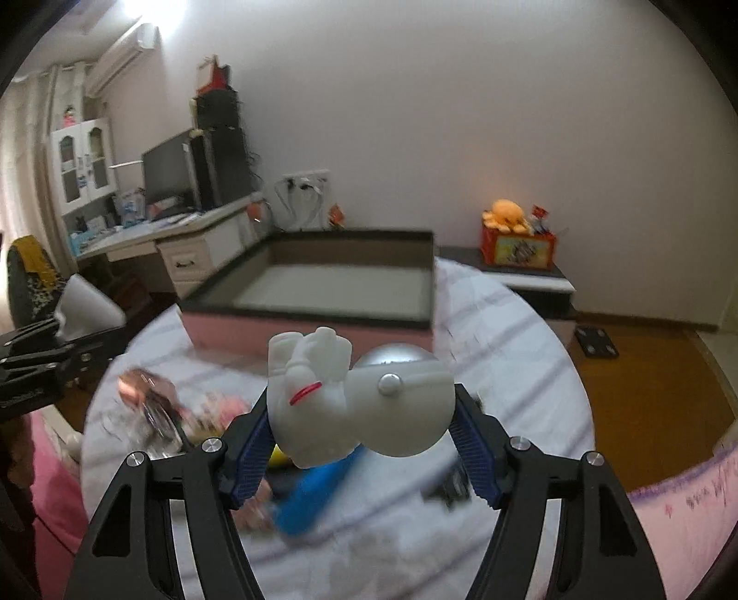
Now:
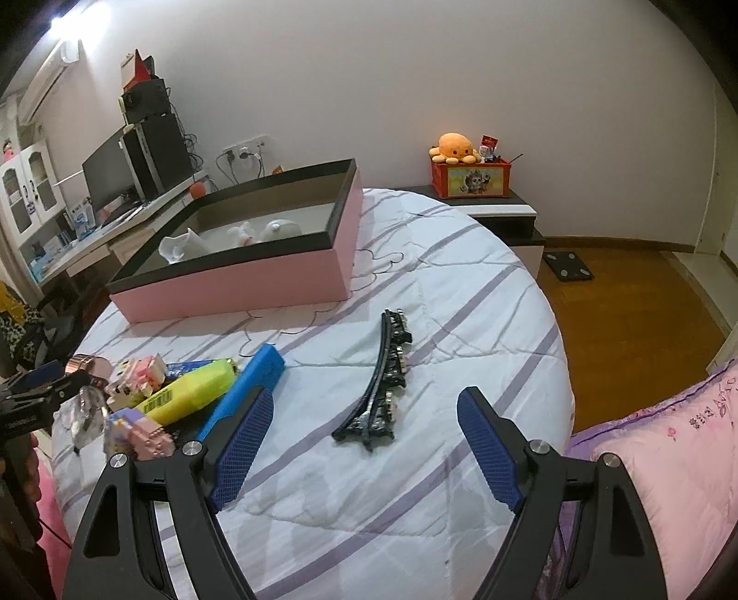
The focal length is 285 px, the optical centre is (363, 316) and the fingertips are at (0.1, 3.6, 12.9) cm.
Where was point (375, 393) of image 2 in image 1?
[459, 463]
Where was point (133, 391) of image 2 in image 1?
[217, 429]
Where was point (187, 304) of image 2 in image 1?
[263, 346]
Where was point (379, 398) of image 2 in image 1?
[461, 468]
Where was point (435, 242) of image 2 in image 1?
[503, 331]
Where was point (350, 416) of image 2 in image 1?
[436, 479]
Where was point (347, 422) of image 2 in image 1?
[433, 483]
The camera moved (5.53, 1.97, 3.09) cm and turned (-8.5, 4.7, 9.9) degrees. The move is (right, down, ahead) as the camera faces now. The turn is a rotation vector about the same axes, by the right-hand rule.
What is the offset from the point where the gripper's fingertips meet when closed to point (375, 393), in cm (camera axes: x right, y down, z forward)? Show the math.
Same point in image 1: (459, 463)
Lens distortion: too large to triangulate
Depth by eye ≈ 14.6 cm
Right of the camera = (x − centre x) × depth / focal length = (375 − 363) × 14.6 / 285 = 0.6 cm
Down from the camera = (y − centre y) × depth / focal length = (393 − 316) × 14.6 / 285 = 3.9 cm
Offset = (right, down, depth) − fingertips = (0.6, 3.9, 14.6) − (0.1, 3.6, 12.9) = (0.5, 0.3, 1.7) cm
Would the fingertips close on that exact spot? no
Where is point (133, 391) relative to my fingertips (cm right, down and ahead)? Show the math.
Same point in image 1: (217, 429)
Lens distortion: too large to triangulate
Depth by eye ≈ 14.5 cm
Right of the camera ≈ -16.1 cm
Down from the camera ≈ 5.2 cm
Offset = (right, down, depth) − fingertips = (-16.1, 5.2, 14.5) − (0.1, 3.6, 12.9) = (-16.2, 1.6, 1.6) cm
Would the fingertips close on that exact spot? no
